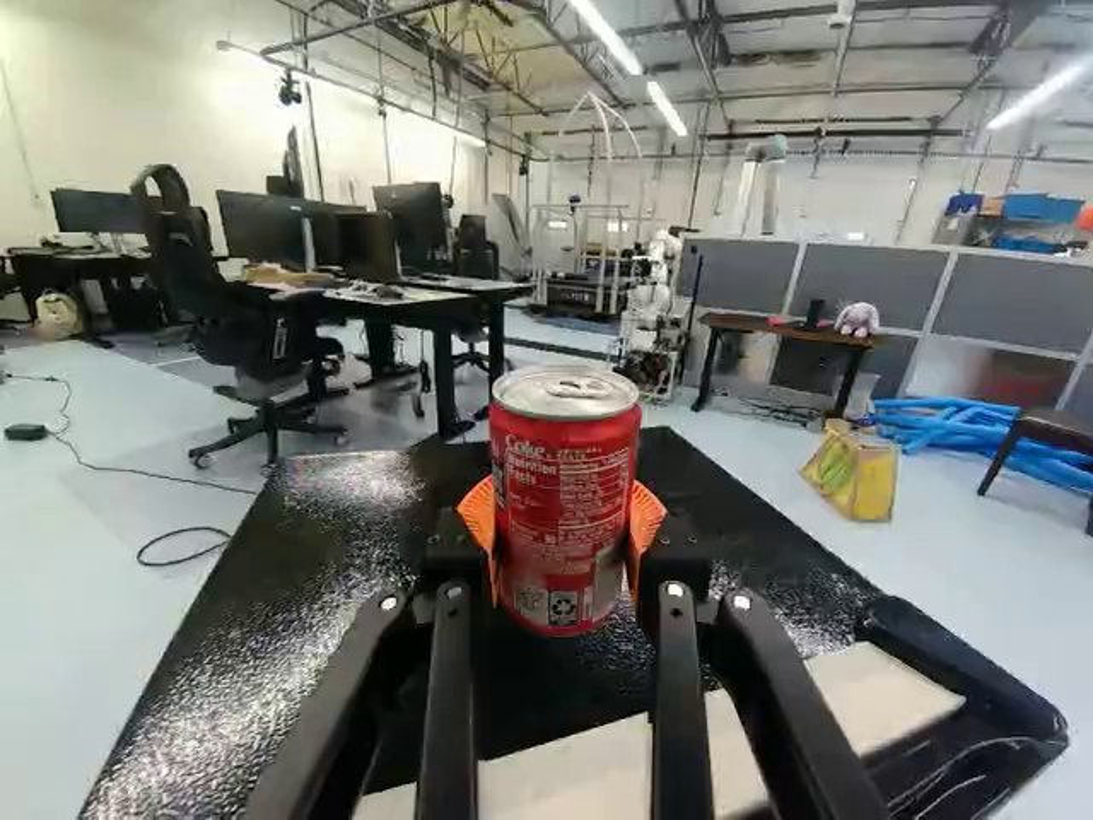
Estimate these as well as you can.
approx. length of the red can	10.8 cm
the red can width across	5.0 cm
